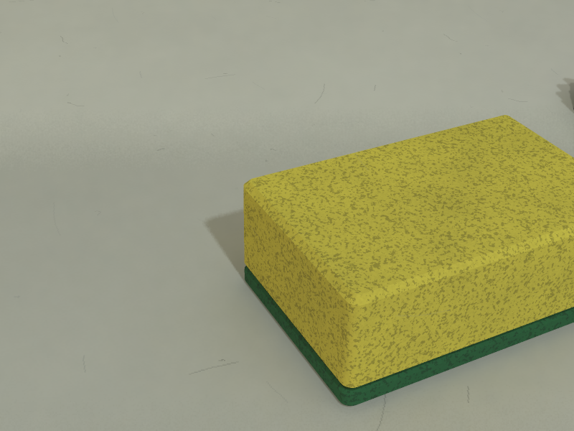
Operator: Can you tell if the sponge at <415, 253> is more than 6.1 inches away from the camera? Write 1 for yes and 0 for no.
Robot: 1
Operator: For this image, determine the depth of the spot at <263, 266>. (Unit: inches) Don't use digits.
Robot: Eleven inches.
Operator: Can you tell me which is farther away, the spot at <370, 241> or the spot at <97, 189>?
Robot: The spot at <97, 189>.
Operator: What's the z-distance of the spot at <281, 404> from the camera in inches? Don't use digits.
Robot: Ten inches.
Operator: depth check: the spot at <317, 157> beyond the spot at <460, 65>? Write 1 for yes and 0 for no.
Robot: 0
Operator: Quick one: depth of the spot at <481, 276> in inches? Don't use digits.
Robot: Ten inches.
